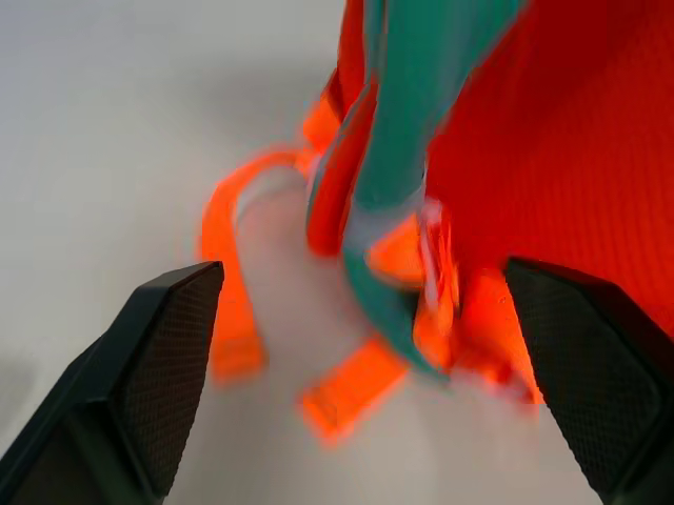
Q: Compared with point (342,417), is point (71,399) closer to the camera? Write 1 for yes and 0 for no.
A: 1
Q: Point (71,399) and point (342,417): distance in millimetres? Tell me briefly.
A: distance from point (71,399) to point (342,417) is roughly 137 mm
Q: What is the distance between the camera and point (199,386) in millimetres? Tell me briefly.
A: Point (199,386) sits 83 mm from the camera.
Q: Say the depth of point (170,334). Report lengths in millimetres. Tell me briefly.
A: From the viewpoint of this photo, point (170,334) is 70 mm away.
